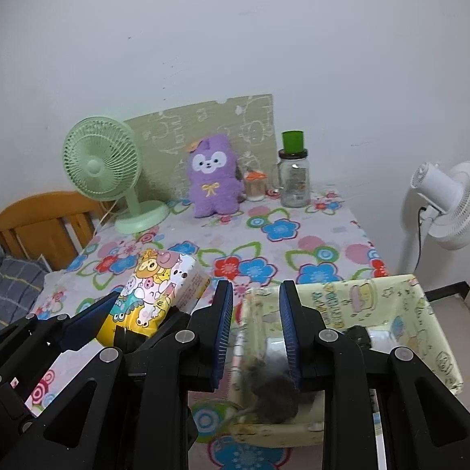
If this photo were mirrored left-to-right, would the white fan then appear to the left of the purple plush?

yes

If the hand sits mid-frame, which side of it, left or right, has more room to spare because of the white fan?

left

Suppose the planner mirrors the frame horizontally. Which side, right or left, holds the pale yellow cartoon storage box at x=395, y=312?

left

